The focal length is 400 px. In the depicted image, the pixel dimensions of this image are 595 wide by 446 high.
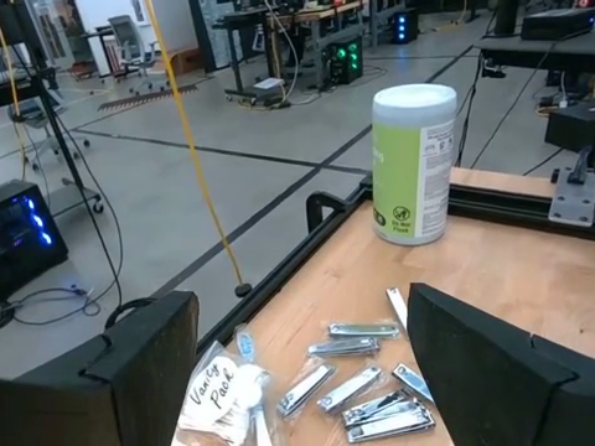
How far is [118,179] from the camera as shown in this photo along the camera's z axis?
3.21 metres

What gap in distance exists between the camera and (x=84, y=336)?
5.560 ft

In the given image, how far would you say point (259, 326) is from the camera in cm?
49.8

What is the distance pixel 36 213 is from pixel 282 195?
144.5 cm

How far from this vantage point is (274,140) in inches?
138.43

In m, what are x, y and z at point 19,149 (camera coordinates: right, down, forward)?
(-2.832, -0.754, 3.835)

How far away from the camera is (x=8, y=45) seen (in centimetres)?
197.5

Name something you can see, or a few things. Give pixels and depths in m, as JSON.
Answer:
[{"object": "white lid", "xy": [414, 99], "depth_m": 0.527}]

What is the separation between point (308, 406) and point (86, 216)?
2.76m

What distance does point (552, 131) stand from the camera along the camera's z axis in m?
2.90

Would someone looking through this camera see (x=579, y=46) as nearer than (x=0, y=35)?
Yes

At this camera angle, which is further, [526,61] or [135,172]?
[135,172]

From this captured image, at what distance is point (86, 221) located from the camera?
2624 mm

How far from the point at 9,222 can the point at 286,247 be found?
1469 millimetres

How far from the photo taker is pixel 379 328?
1.535 feet

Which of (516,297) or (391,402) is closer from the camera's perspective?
(391,402)

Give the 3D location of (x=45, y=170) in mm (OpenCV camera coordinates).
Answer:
(-2216, -465, 3335)

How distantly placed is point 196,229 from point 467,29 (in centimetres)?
573.5
